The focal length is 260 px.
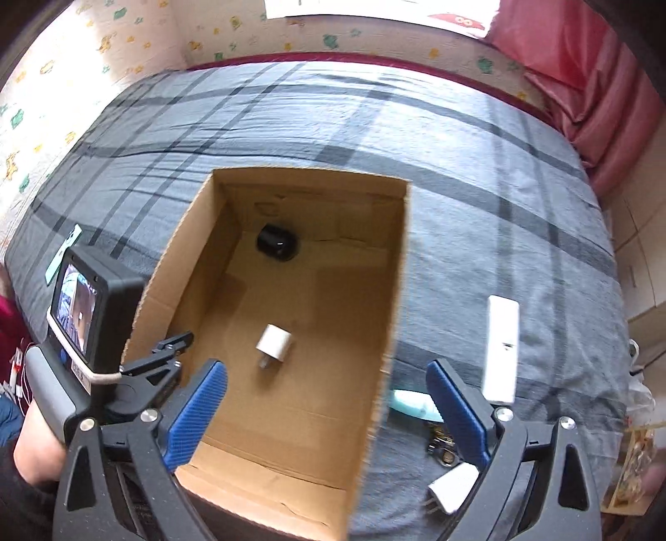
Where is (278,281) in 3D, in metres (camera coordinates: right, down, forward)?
(-0.060, -0.009, 0.305)

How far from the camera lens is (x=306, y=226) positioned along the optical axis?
0.30 metres

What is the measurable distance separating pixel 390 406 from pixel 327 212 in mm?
218

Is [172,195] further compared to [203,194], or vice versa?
[172,195]

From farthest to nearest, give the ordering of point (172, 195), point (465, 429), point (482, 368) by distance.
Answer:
1. point (172, 195)
2. point (482, 368)
3. point (465, 429)

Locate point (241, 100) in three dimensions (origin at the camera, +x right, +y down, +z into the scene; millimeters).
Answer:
(-239, -518, 537)

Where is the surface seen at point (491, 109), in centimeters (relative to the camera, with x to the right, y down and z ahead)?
(45.9, -50.5, 47.7)

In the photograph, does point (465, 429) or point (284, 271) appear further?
point (284, 271)

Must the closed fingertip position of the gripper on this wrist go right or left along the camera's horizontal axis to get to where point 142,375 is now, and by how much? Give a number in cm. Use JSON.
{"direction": "left", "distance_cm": 14.4}

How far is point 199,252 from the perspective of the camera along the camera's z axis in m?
0.24

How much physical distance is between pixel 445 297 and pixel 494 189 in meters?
0.26

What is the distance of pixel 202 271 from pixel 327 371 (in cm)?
17.9

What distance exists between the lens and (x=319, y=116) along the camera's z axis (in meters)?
0.47

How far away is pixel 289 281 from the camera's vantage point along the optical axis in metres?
0.30

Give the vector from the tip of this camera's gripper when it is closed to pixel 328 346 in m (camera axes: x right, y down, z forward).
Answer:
(-0.001, 0.025, 0.140)

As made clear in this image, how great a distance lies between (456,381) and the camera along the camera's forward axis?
8.7 centimetres

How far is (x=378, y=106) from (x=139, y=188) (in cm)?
57.1

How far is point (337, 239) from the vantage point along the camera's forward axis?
0.31 m

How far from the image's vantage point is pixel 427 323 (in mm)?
275

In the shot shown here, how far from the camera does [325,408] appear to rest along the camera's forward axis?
24.3 cm

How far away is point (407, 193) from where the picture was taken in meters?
0.21

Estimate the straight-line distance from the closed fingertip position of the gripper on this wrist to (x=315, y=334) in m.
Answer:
0.15

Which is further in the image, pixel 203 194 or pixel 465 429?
pixel 203 194

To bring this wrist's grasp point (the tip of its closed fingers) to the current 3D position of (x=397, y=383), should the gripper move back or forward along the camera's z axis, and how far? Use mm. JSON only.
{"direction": "forward", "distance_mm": 121}

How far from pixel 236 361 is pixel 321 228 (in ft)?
0.60

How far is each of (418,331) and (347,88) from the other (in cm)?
62.8

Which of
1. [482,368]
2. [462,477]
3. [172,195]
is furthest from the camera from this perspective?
[172,195]
